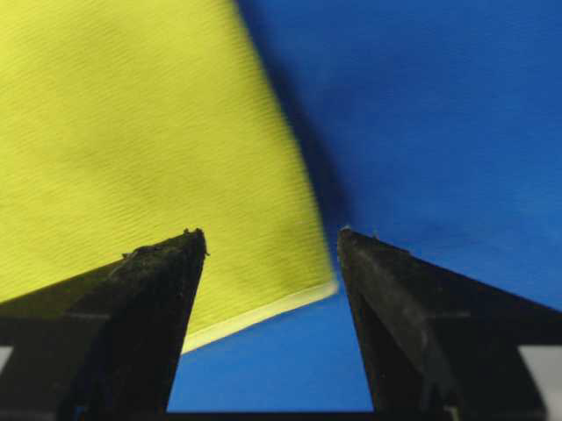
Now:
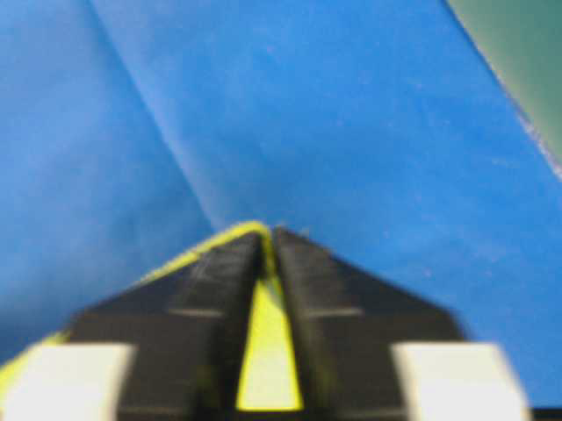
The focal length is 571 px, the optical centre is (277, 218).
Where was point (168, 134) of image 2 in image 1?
out of view
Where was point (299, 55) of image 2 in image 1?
out of view
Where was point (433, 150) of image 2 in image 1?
out of view
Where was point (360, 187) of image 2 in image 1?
out of view
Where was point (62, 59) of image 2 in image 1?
out of view
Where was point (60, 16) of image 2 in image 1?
out of view
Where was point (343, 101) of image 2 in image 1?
out of view
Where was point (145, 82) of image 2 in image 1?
out of view
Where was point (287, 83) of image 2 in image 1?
out of view
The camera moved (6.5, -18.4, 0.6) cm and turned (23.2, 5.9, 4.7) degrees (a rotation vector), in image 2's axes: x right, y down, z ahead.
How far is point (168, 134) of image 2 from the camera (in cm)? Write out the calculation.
In image 1: out of view, so can't triangulate
Depth by eye ≈ 30.0 cm
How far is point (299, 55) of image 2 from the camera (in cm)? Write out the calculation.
In image 1: out of view, so can't triangulate
Depth by eye ≈ 31.4 cm
